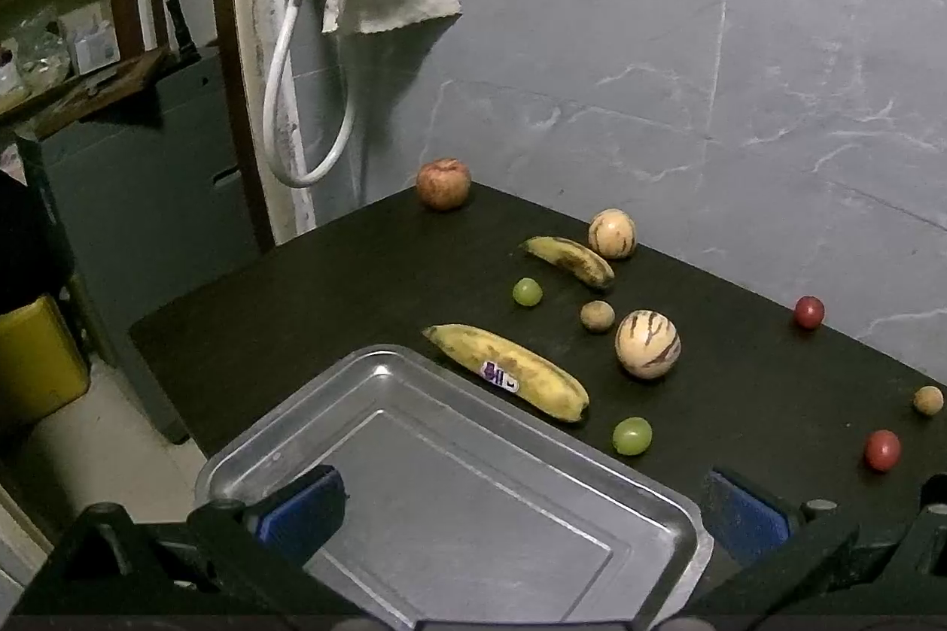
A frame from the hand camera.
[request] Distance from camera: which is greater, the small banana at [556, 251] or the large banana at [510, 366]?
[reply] The small banana, I'd say.
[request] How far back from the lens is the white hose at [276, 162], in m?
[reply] 0.683 meters, roughly.
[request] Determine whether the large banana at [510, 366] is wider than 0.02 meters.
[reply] Yep.
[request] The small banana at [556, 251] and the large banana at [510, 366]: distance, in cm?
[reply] Straight line: 18.2 centimeters.
